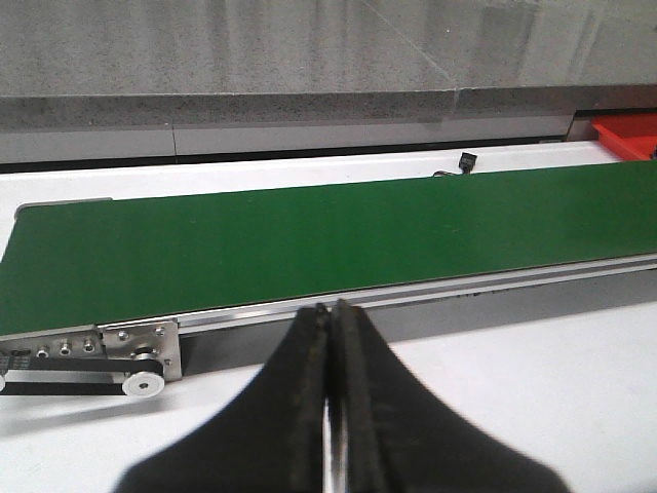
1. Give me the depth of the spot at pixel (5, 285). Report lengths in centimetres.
About 37.2 cm
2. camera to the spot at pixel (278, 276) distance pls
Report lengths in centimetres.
About 40.2 cm
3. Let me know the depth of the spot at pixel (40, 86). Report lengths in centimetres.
About 57.6 cm
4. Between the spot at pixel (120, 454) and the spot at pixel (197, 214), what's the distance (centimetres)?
About 20.1 cm
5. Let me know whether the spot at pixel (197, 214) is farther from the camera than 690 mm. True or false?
False
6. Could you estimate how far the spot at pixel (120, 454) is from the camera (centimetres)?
About 35.0 cm
